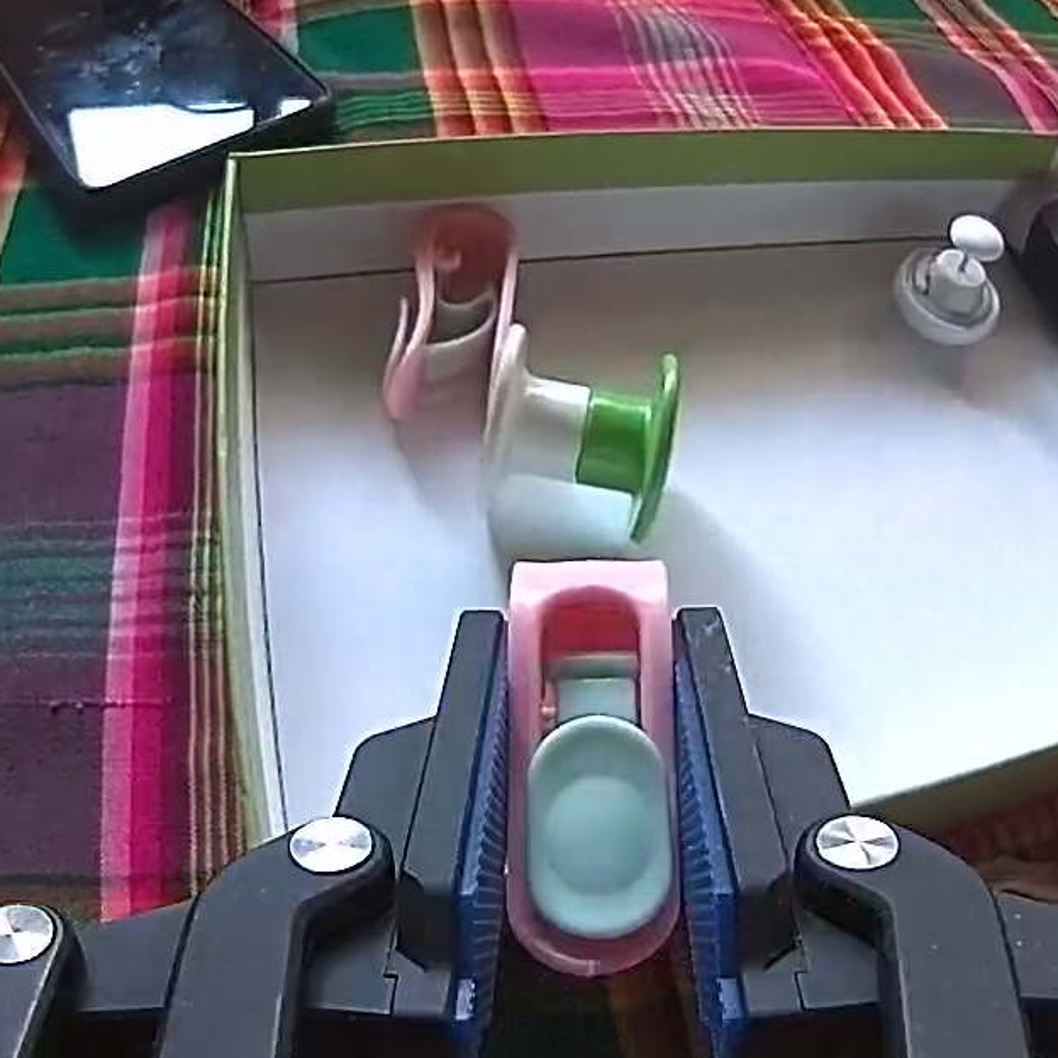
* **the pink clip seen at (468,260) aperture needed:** 0.02 m.
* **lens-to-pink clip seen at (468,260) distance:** 0.21 m.
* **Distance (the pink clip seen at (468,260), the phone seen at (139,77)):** 0.12 m.
